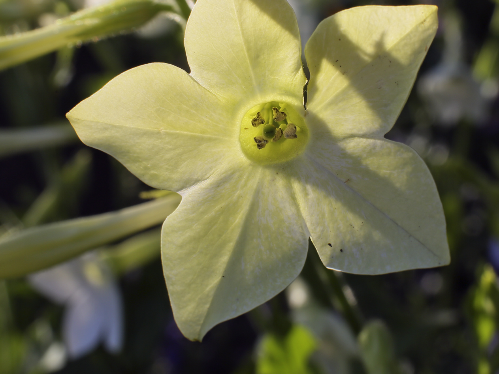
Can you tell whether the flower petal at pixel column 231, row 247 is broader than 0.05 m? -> No.
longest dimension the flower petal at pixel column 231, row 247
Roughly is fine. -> Around 0.03 m, longest side.
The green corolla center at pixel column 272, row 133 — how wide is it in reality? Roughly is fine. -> Roughly 0.01 m.
